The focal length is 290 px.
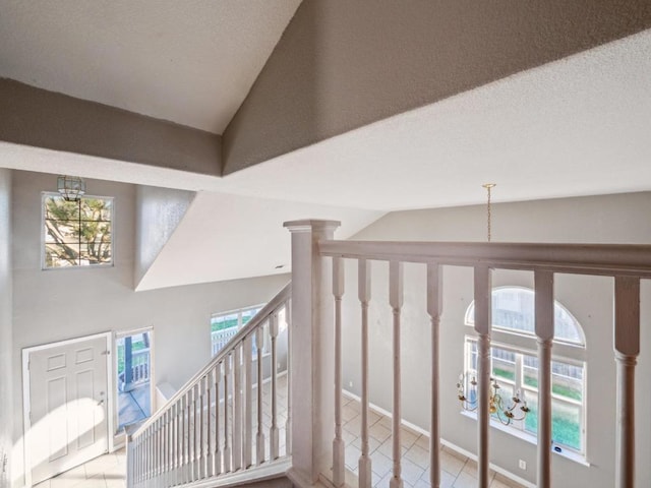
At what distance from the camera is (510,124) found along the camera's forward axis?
1.02 meters

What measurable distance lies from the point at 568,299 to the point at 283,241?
141 inches

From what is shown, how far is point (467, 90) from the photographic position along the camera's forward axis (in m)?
0.76

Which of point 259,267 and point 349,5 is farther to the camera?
point 259,267

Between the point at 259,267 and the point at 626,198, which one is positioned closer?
the point at 626,198

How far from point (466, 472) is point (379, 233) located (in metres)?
3.53

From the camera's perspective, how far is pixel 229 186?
2.03 m

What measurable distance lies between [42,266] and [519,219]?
608 centimetres

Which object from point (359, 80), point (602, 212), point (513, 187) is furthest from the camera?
point (602, 212)

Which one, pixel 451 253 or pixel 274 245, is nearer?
pixel 451 253

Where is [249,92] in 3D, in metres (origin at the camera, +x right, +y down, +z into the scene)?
(-0.37, -0.74, 1.40)

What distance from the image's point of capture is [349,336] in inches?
212

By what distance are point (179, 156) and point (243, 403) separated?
1.31 meters

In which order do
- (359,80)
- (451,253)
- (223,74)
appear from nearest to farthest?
(451,253) → (359,80) → (223,74)

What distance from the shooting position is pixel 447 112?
895 mm

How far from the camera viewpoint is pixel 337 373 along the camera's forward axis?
1009 mm

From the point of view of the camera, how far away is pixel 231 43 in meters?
1.18

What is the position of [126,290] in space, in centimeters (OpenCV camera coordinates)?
(-302, 70, 433)

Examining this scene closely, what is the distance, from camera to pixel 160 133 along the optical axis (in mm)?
1439

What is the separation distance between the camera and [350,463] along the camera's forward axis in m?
3.86

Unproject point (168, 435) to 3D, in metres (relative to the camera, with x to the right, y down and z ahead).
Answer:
(-1.16, 1.41, 2.10)

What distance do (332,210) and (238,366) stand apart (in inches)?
108

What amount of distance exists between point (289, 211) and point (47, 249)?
10.7ft
